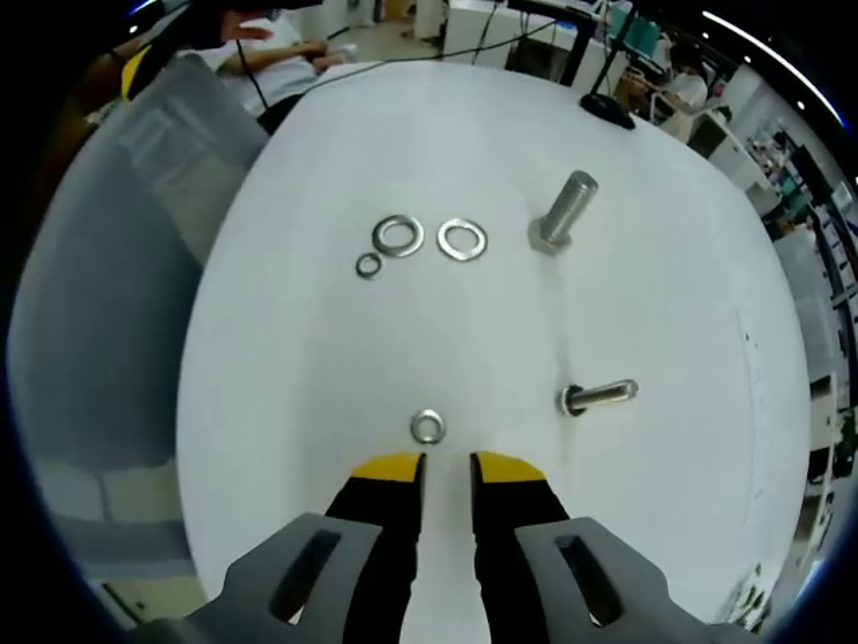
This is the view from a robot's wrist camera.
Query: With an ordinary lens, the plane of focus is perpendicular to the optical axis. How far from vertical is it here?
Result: 70°
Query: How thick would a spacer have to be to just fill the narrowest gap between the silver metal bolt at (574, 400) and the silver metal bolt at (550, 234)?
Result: 0.093 metres
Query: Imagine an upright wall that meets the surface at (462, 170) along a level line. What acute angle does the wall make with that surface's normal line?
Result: 0°
